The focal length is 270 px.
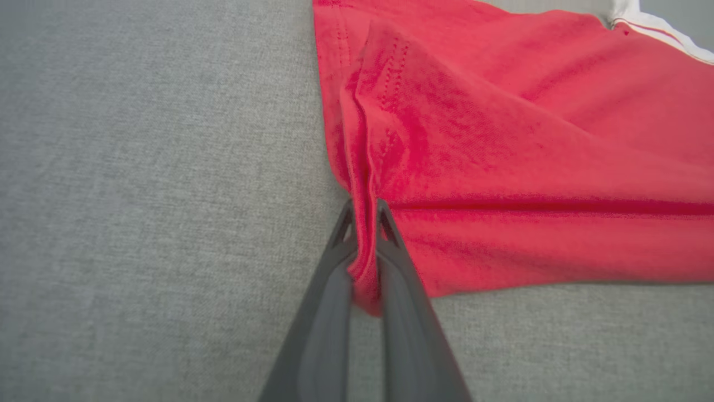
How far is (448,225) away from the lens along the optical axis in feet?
0.381

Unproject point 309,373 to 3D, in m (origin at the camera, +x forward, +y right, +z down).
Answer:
(0.051, -0.009, 0.036)

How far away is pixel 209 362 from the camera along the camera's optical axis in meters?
0.087

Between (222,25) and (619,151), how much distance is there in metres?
0.239

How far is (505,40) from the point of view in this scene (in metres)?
0.181

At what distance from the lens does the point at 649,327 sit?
0.113 metres

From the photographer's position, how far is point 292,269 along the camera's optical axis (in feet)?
0.334

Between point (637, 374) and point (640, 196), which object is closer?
point (637, 374)

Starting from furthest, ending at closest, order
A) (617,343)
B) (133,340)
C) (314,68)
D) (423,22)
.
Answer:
(423,22)
(314,68)
(617,343)
(133,340)

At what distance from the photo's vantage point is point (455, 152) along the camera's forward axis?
4.99 inches

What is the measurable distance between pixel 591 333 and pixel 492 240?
0.057m

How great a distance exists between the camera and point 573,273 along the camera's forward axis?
0.381 feet

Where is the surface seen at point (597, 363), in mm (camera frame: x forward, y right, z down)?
(105, 98, 72)

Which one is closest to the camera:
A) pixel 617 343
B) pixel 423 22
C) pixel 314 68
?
pixel 617 343

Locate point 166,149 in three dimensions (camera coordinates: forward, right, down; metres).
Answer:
(0.115, -0.083, -0.017)

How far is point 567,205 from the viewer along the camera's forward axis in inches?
4.98

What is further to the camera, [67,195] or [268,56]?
[268,56]

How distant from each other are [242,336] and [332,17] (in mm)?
179

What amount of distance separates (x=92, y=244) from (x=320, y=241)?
0.275 feet

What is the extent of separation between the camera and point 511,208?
0.124 meters

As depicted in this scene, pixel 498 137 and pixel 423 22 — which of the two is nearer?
pixel 498 137

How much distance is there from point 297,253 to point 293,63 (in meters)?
0.108

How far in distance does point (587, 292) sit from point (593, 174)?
5.8 cm
